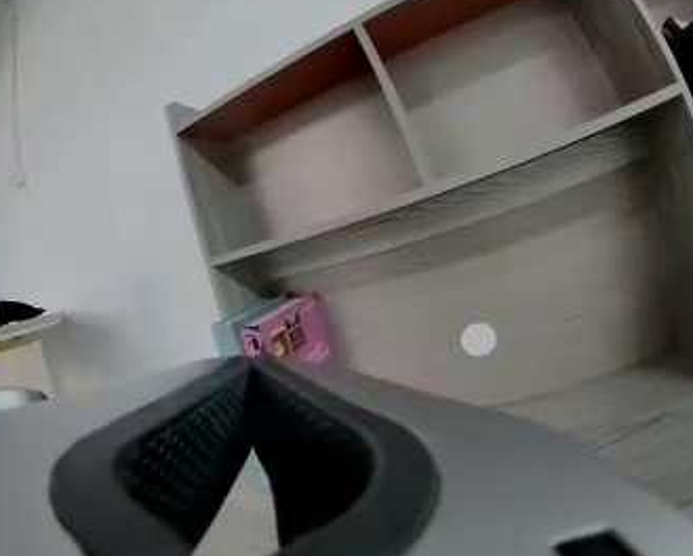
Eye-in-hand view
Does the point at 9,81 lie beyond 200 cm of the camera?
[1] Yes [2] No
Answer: [2]
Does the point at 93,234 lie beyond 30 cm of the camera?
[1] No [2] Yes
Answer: [2]
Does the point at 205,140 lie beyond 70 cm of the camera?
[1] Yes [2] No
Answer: [2]
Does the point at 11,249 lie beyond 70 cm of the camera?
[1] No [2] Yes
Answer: [2]
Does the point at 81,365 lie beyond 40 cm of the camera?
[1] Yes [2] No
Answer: [1]
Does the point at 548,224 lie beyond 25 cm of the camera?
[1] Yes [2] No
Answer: [1]
